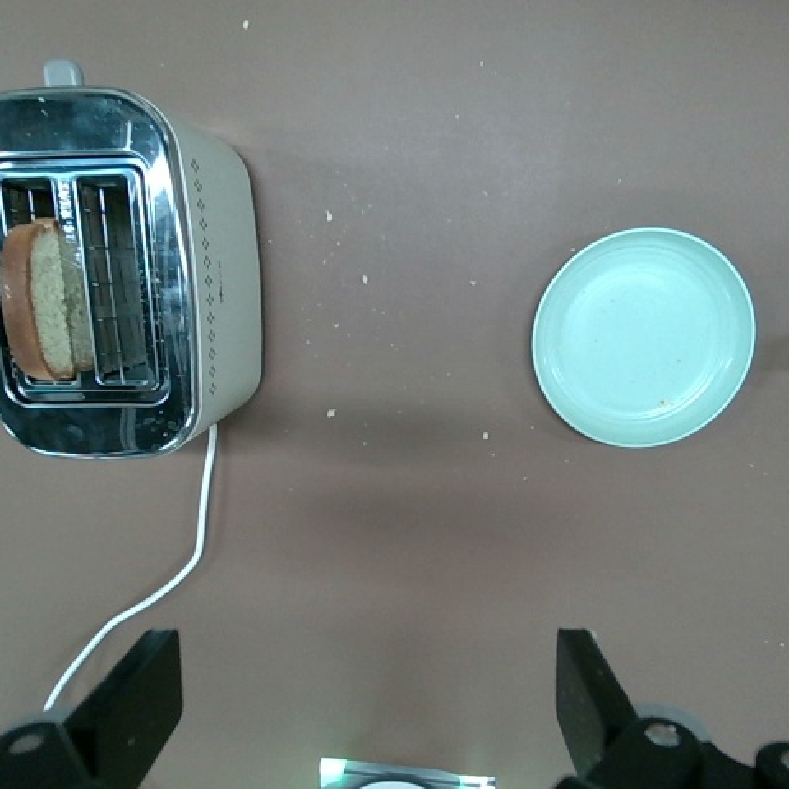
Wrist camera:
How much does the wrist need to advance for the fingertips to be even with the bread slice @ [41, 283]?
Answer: 24.4 cm ahead.
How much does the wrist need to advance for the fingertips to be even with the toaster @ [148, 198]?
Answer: 26.3 cm ahead.
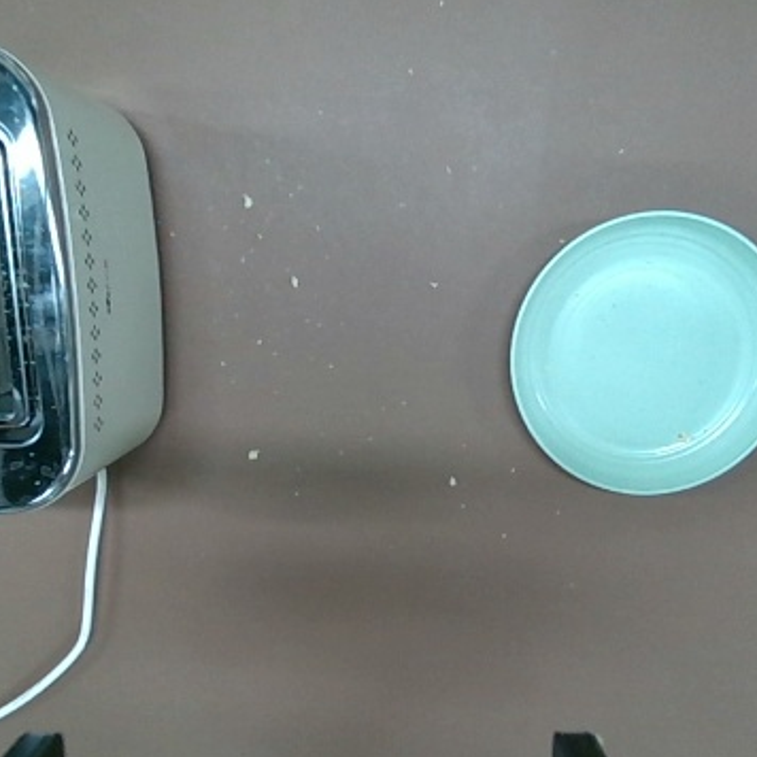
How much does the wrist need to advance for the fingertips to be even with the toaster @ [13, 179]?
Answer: 26.7 cm ahead.
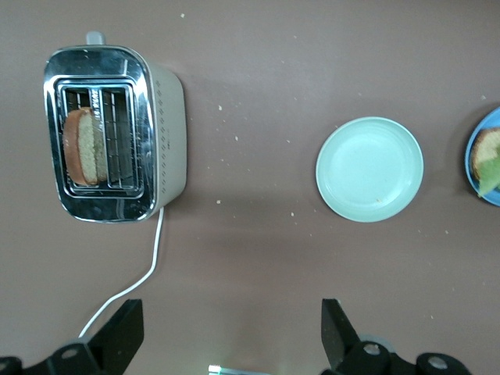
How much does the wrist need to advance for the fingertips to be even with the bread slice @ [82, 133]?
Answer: 23.8 cm ahead.
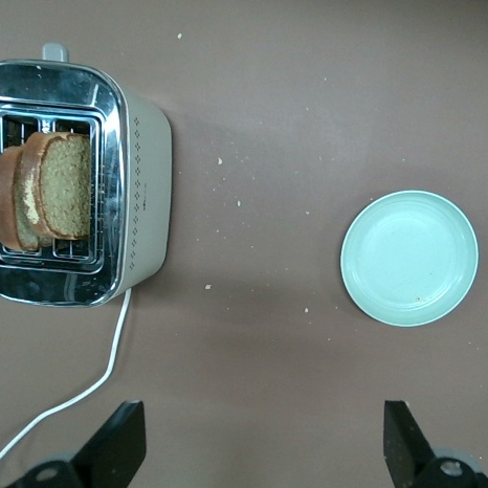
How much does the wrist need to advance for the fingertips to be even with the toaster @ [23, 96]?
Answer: 24.5 cm ahead.
